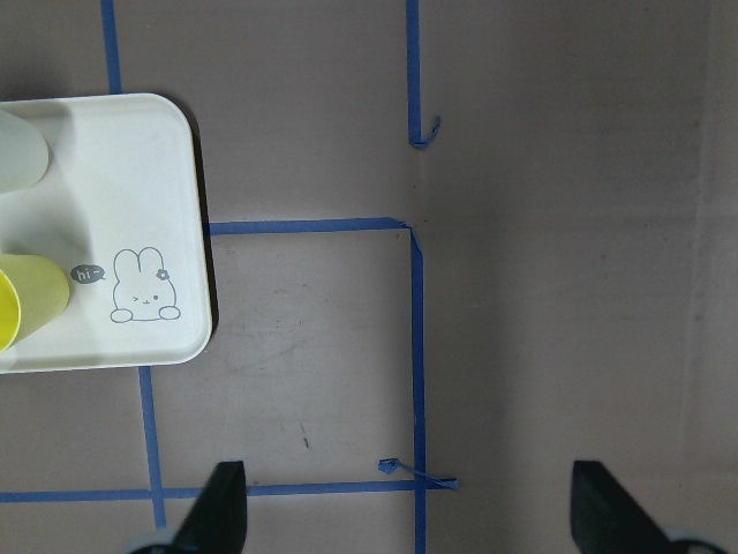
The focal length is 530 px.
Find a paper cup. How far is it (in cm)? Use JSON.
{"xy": [24, 150], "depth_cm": 40.1}
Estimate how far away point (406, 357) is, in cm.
47.0
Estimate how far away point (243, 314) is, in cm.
46.1
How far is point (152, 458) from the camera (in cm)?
48.2
